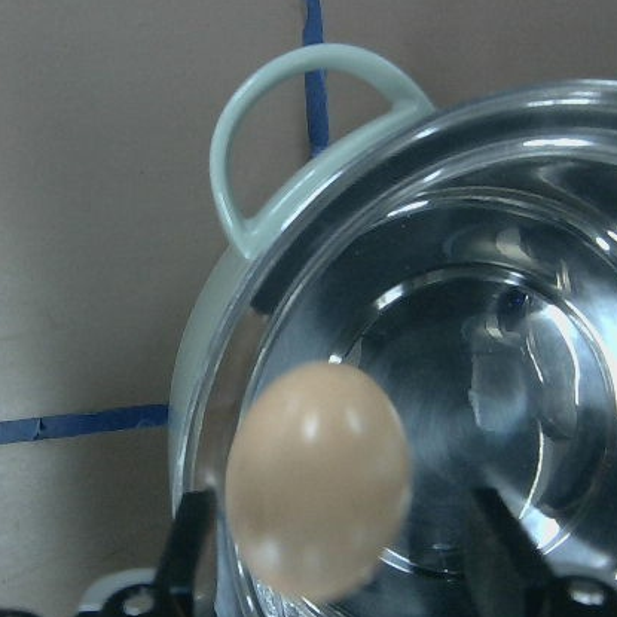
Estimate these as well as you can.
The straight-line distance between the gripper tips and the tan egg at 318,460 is 5.5 cm.
